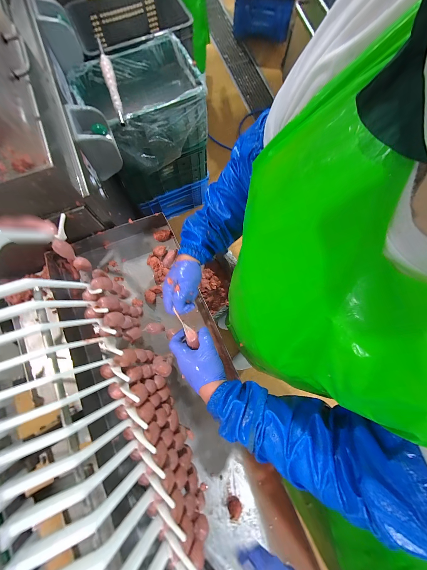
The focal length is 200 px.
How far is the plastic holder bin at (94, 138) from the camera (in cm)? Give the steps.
Endpoints: (72, 104), (109, 179)
True span ≈ 27.8 cm
Span in the image = √((109 - 72)² + (179 - 104)²) = 84 px
Distance from the camera = focal length · true span / span in the image = 200 · 27.8 / 84 = 66.2 cm
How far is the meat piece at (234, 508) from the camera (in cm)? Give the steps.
Endpoints: (231, 495), (237, 520)
True span ≈ 7.3 cm
Span in the image = √((237 - 231)² + (520 - 495)²) = 26 px
Distance from the camera = focal length · true span / span in the image = 200 · 7.3 / 26 = 56.2 cm
